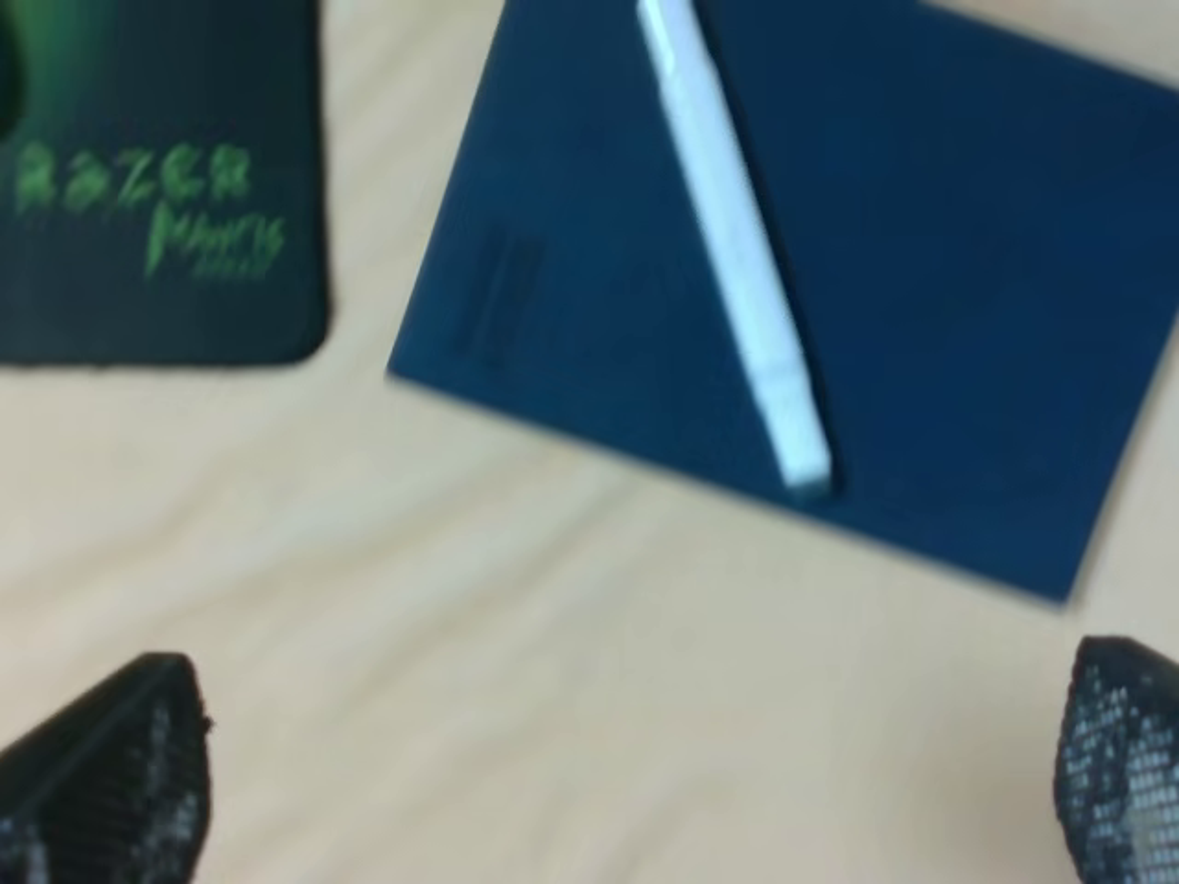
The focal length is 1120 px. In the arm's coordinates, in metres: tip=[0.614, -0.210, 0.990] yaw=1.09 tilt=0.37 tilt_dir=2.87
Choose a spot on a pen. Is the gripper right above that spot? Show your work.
Pen: pixel (706, 142)
Spot straight below the gripper: (634, 513)
Error right in the picture ~ 0.020 m
Error up in the picture ~ 0.111 m
Picture right, in the arm's axes = (cos(yaw), sin(yaw)) = (cos(1.09), sin(1.09)) = (0.462, 0.887)
Picture up, in the arm's axes = (-sin(yaw), cos(yaw)) = (-0.887, 0.462)
Move = error right * picture right + error up * picture up = 0.020 * (0.462, 0.887) + 0.111 * (-0.887, 0.462) = (-0.089, 0.069) m
Goal = tip + move = (0.614, -0.210) + (-0.089, 0.069) = (0.525, -0.141) m
Length of the move = sqrt((-0.089)**2 + 0.069**2) = 0.113 m
Lined up (within 0.02 m)? 0.113 >= 0.02, so no
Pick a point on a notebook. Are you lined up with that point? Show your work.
Notebook: pixel (968, 183)
Spot straight below the gripper: (634, 513)
Error right in the picture ~ 0.098 m
Error up in the picture ~ 0.101 m
Picture right, in the arm's axes = (cos(yaw), sin(yaw)) = (cos(1.09), sin(1.09)) = (0.462, 0.887)
Picture up, in the arm's axes = (-sin(yaw), cos(yaw)) = (-0.887, 0.462)
Move = error right * picture right + error up * picture up = 0.098 * (0.462, 0.887) + 0.101 * (-0.887, 0.462) = (-0.044, 0.134) m
Goal = tip + move = (0.614, -0.210) + (-0.044, 0.134) = (0.570, -0.076) m
Length of the move = sqrt((-0.044)**2 + 0.134**2) = 0.141 m
Lined up (within 0.02 m)? 0.141 >= 0.02, so no
